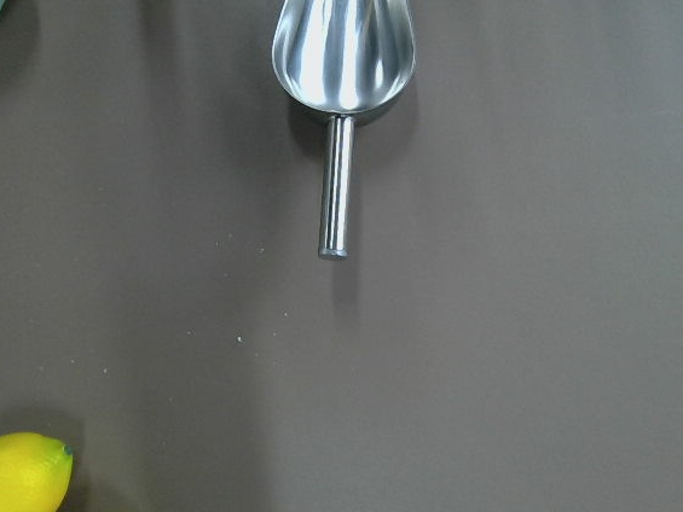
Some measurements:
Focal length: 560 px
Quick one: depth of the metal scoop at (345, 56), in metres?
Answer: 0.392 m
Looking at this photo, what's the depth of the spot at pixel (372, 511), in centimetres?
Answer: 38.7 cm
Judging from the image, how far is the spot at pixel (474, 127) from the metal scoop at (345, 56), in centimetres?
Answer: 10.7 cm
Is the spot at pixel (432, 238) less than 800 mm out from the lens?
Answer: Yes
